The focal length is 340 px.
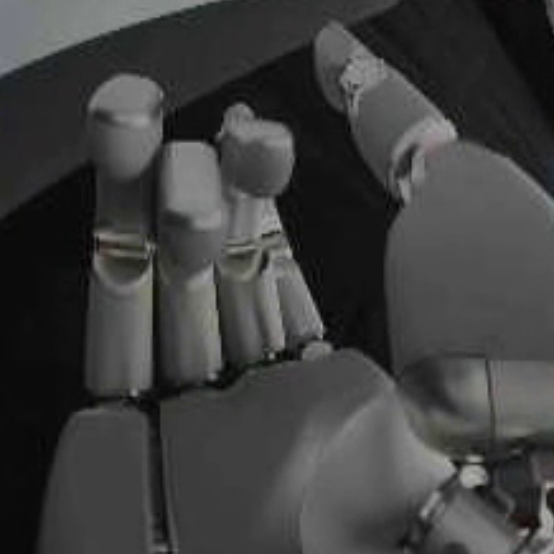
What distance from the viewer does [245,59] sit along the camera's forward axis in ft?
1.152

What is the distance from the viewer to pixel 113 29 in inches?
6.66

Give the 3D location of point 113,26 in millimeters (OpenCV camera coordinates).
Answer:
(-102, -110, 167)

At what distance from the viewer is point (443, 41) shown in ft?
4.931

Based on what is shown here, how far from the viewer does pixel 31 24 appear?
124 millimetres

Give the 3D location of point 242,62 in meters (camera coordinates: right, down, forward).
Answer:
(-0.043, -0.189, 0.350)

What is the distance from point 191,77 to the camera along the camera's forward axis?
297 millimetres

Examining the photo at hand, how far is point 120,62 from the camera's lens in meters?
0.204

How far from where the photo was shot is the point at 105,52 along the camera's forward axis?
185 millimetres

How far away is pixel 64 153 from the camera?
23.8 centimetres

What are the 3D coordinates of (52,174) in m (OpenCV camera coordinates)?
(-0.185, -0.054, 0.244)

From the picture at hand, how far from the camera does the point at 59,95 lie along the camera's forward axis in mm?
184
